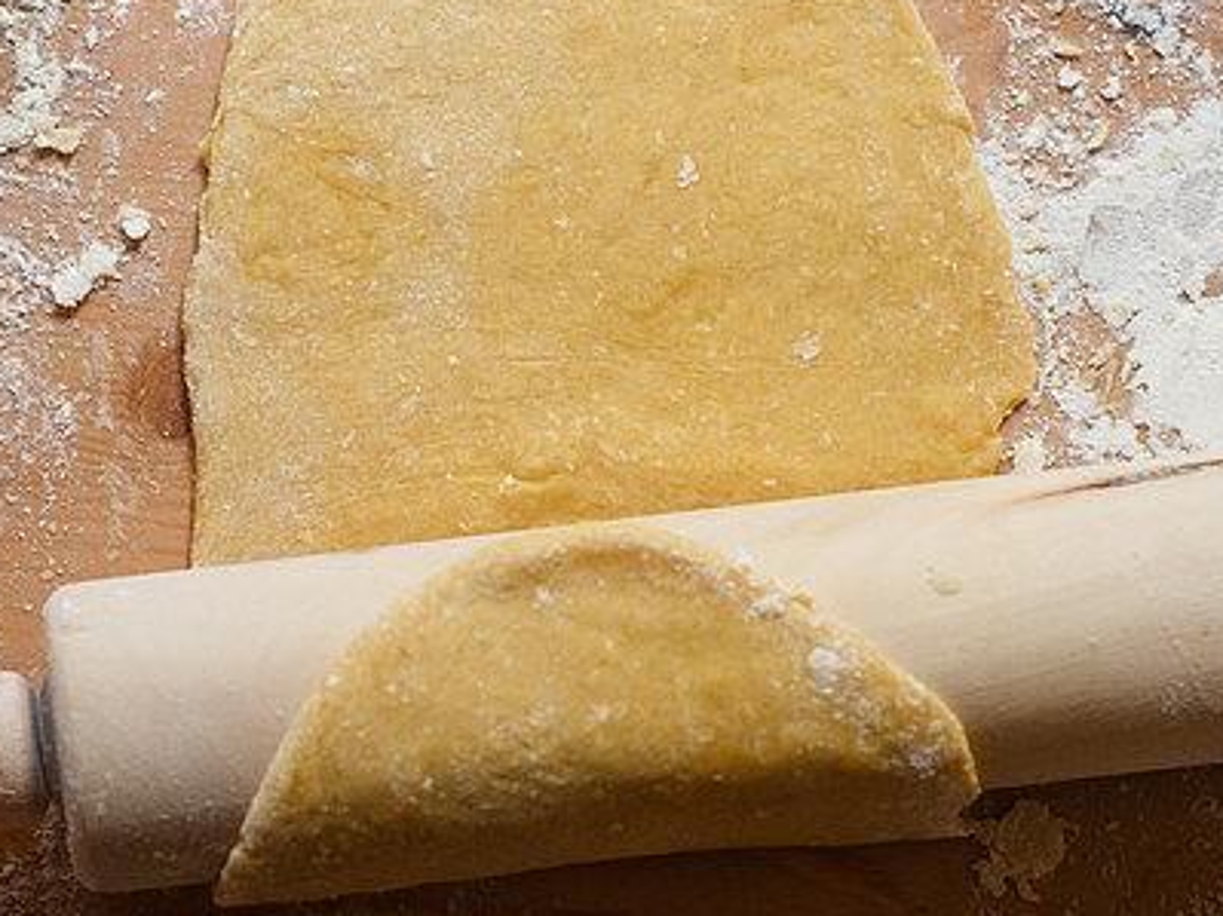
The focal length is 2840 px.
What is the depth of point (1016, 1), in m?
0.53
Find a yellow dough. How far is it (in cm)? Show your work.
Position in the image: (577, 191)
Endpoints: (206, 219), (976, 163)
Apparent span = √((976 − 206)² + (219 − 163)²) = 772 px
Physical span ≈ 13.8 cm
Depth = focal length × physical span / apparent span = 2840 × 13.8 / 772 = 50.8 cm
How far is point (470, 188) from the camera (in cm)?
50.9
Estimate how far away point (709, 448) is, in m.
0.51
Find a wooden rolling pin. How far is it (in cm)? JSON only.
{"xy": [918, 580], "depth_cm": 47.0}
